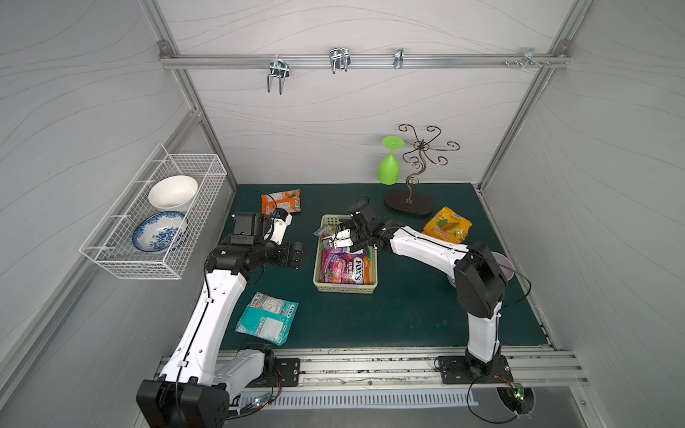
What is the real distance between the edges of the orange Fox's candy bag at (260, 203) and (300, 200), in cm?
17.5
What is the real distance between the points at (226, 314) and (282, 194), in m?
0.769
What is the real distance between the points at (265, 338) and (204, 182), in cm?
49.5
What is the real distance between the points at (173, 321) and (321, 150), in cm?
80.5
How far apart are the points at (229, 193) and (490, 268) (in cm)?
113.4
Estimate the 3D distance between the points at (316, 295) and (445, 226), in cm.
56.3
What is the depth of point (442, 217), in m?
1.062
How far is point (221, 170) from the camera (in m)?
0.804
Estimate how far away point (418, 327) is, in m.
0.837
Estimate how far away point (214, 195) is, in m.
0.757
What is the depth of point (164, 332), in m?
0.784
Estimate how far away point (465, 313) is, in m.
0.544
